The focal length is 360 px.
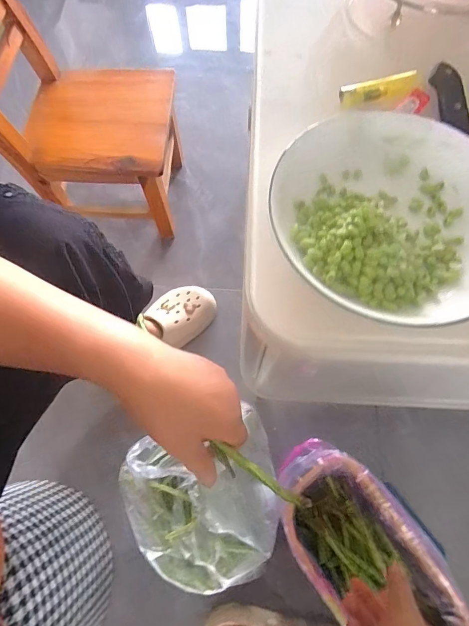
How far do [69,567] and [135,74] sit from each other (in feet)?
2.736

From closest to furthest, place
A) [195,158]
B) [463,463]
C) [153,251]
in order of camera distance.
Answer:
[463,463], [153,251], [195,158]

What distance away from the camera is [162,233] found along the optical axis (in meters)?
0.820

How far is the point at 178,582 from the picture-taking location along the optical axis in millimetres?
529

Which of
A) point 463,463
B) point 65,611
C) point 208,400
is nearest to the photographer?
point 208,400

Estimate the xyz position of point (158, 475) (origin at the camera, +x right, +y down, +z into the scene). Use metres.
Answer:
(-0.091, 0.195, 0.431)

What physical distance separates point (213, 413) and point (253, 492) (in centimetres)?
35.8

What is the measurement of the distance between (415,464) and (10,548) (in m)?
0.644

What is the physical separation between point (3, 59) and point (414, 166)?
69.4 cm

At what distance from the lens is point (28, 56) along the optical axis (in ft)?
2.151

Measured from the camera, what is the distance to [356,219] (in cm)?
25.6

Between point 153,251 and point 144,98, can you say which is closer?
point 144,98

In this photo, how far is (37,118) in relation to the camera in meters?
0.662

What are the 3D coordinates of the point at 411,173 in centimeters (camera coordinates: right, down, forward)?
(15.2, -11.9, 30.7)

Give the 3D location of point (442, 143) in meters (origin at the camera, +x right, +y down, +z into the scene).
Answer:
(0.172, -0.140, 0.296)

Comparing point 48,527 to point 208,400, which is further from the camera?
point 48,527

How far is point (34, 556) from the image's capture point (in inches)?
16.75

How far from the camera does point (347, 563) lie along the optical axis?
496mm

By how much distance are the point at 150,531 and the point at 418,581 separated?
38.5 cm

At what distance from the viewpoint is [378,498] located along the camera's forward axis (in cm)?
49.2

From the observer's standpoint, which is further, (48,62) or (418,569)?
(48,62)

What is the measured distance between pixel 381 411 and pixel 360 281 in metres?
0.541

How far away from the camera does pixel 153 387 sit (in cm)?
24.6
